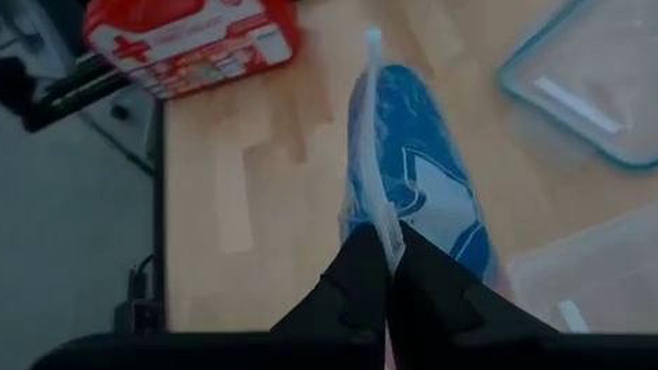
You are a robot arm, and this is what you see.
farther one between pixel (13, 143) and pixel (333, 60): Pixel (13, 143)
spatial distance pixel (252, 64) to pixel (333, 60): 4.4 inches
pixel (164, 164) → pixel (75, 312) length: 48.5 inches
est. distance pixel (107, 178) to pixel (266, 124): 57.7 inches
